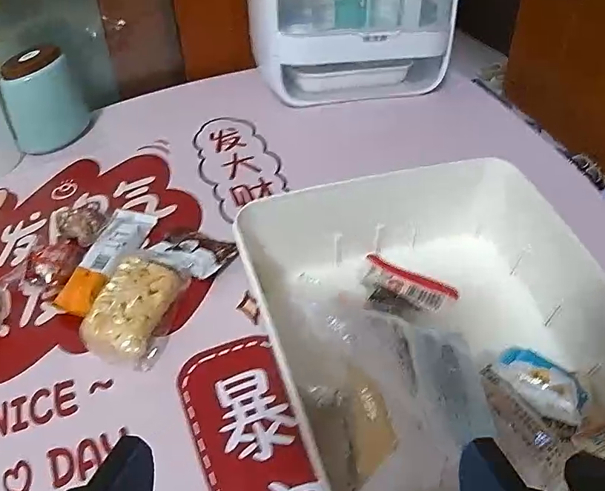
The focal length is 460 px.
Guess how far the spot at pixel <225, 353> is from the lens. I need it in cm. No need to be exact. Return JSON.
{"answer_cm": 34}
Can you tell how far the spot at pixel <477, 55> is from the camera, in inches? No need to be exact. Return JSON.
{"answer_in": 100}
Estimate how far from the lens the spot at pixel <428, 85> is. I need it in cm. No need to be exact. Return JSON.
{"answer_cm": 61}
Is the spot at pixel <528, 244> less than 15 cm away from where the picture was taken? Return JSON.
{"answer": false}
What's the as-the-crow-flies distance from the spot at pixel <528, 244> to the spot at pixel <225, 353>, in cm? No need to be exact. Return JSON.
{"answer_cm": 27}
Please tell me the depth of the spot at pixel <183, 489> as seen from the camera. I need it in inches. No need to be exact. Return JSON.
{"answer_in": 11}
